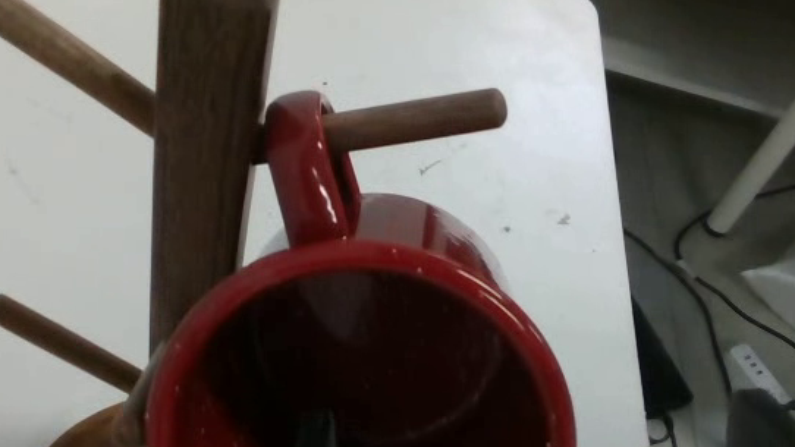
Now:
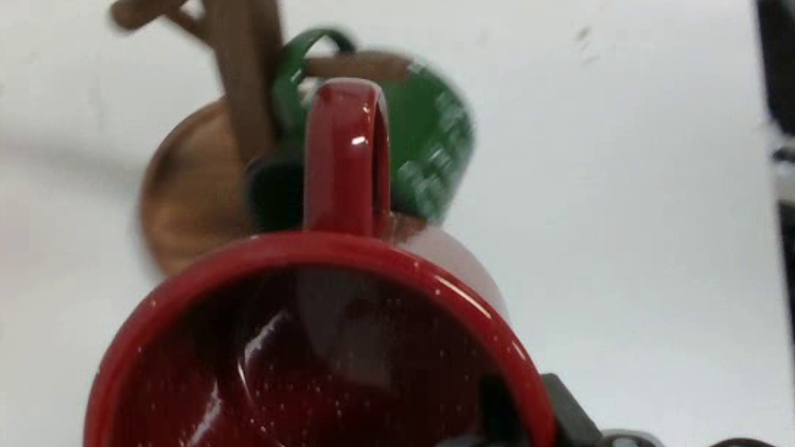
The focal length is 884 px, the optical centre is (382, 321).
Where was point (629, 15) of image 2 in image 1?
hidden
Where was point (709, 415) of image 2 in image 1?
out of view
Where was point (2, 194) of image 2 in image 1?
out of view
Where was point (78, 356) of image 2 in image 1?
out of view
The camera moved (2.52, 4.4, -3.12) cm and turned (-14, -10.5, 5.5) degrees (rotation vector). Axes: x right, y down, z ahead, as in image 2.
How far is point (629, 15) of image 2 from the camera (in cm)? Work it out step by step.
Match in image 1: hidden, so can't triangulate
Depth by eye ≈ 53.0 cm
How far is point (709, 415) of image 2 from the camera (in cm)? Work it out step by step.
Match in image 1: out of view, so can't triangulate
Depth by eye ≈ 43.5 cm
